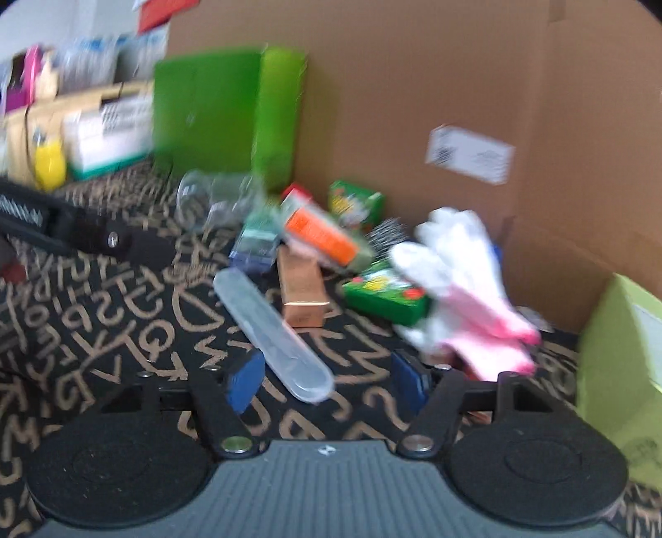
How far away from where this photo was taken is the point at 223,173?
0.369 m

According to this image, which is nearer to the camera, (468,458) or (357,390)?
(468,458)

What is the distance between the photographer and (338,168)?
0.353 meters

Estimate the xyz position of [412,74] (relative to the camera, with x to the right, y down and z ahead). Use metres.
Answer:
(0.087, -0.209, 0.251)

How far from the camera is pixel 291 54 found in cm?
28.2

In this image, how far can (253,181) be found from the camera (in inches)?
11.35

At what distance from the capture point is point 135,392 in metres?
0.074

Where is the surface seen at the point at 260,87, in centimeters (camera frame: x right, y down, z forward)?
(-7.1, -20.8, 27.9)

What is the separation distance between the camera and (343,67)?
28.7 cm

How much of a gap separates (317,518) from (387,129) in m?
0.334

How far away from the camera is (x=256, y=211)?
0.982 feet

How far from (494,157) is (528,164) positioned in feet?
0.114

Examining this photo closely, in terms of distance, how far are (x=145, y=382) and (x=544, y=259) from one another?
0.335 m

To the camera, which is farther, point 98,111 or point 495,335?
point 98,111

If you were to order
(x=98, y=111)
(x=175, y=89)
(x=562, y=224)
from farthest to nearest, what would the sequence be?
(x=98, y=111) → (x=175, y=89) → (x=562, y=224)

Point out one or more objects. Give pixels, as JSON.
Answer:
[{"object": "clear plastic case", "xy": [273, 335]}]

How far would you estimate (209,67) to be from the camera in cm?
29.9

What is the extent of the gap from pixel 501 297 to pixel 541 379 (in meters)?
0.083
